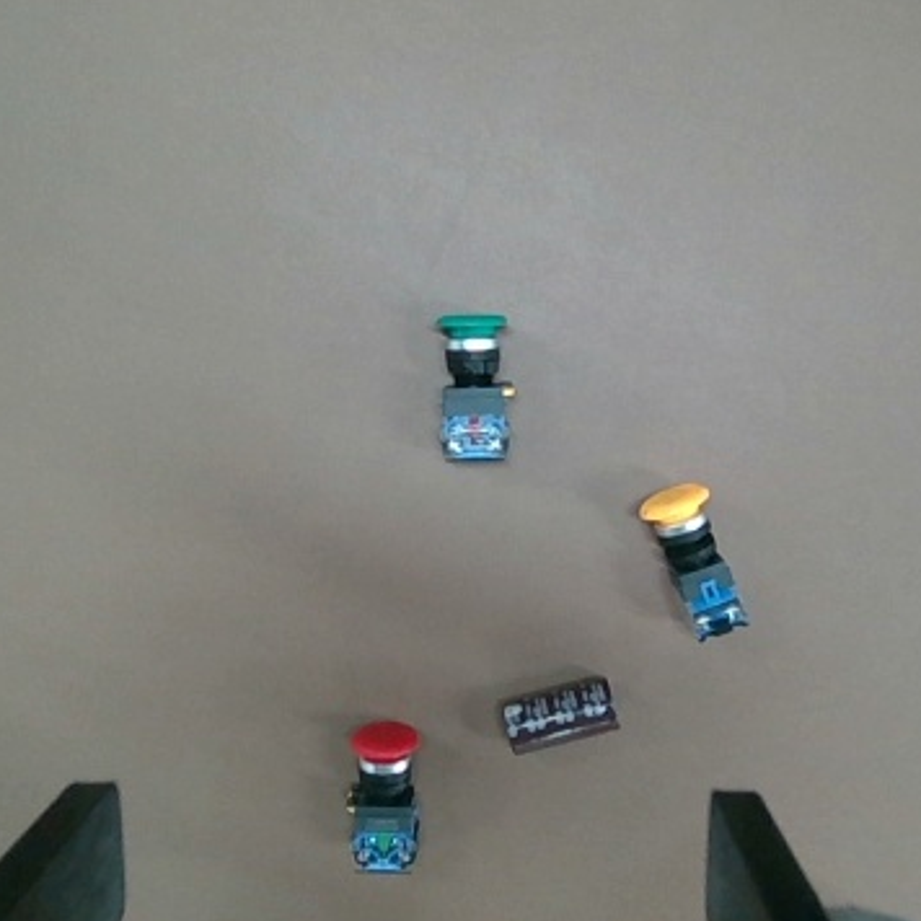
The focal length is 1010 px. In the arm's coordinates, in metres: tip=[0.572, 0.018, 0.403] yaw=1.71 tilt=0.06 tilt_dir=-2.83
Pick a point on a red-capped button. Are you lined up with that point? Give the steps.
Red-capped button: pixel (384, 743)
Where the gripper would land: (472, 513)
Gap right in the image ≈ -0.050 m
Gap up in the image ≈ -0.125 m
Image right, in the arm's axes = (cos(yaw), sin(yaw)) = (cos(1.71), sin(1.71)) = (-0.139, 0.990)
Image up, in the arm's axes = (-sin(yaw), cos(yaw)) = (-0.990, -0.139)
Move = gap right · image right + gap up · image up = -0.050 · (-0.139, 0.990) + (-0.125) · (-0.990, -0.139) = (0.131, -0.032) m
New position = tip + move = (0.572, 0.018) + (0.131, -0.032) = (0.703, -0.014) m
Length of the move = √(0.131² + (-0.032)²) = 0.135 m
Lined up (within 0.02 m)? 0.135 ≥ 0.02, so no
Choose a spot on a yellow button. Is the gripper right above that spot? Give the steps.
Yellow button: pixel (681, 500)
Where the gripper would land: (472, 513)
Gap right in the image ≈ 0.112 m
Gap up in the image ≈ 0.009 m
Image right, in the arm's axes = (cos(yaw), sin(yaw)) = (cos(1.71), sin(1.71)) = (-0.139, 0.990)
Image up, in the arm's axes = (-sin(yaw), cos(yaw)) = (-0.990, -0.139)
Move = gap right · image right + gap up · image up = 0.112 · (-0.139, 0.990) + 0.009 · (-0.990, -0.139) = (-0.024, 0.110) m
New position = tip + move = (0.572, 0.018) + (-0.024, 0.110) = (0.548, 0.128) m
Length of the move = √((-0.024)² + 0.110²) = 0.113 m
Lined up (within 0.02 m)? 0.113 ≥ 0.02, so no
